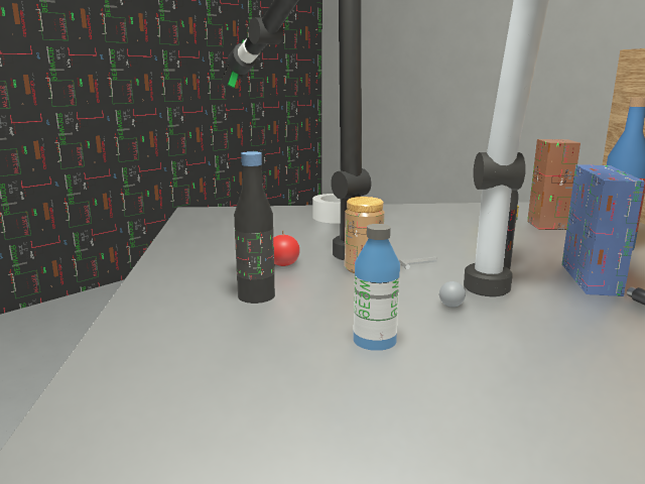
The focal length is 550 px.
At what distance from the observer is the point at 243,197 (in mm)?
823

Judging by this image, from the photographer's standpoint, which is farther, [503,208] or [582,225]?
[582,225]

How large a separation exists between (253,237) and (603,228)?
21.57 inches

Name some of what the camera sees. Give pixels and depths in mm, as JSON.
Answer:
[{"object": "ball", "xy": [452, 293], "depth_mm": 826}, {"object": "box", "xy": [602, 228], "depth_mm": 861}, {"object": "bottle", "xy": [254, 235], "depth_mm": 826}]

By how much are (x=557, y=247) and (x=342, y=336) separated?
0.610m

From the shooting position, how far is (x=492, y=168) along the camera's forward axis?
0.831m

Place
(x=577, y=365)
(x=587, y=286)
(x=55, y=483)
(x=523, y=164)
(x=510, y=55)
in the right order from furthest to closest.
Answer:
(x=587, y=286) → (x=523, y=164) → (x=510, y=55) → (x=577, y=365) → (x=55, y=483)

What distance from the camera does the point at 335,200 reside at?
4.552 ft

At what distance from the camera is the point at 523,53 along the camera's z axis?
744 millimetres

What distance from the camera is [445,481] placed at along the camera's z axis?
0.488 meters

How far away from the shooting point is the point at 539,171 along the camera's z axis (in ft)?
4.110

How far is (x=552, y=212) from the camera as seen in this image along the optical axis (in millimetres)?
1247

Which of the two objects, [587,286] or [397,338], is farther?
[587,286]

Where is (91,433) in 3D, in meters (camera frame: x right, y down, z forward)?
(-0.234, 0.193, 0.552)

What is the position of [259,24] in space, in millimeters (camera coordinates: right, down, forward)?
(-130, -448, 1127)

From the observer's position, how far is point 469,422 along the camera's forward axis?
0.569 m

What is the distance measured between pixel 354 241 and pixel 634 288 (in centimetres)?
45.7

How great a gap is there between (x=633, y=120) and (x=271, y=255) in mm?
755
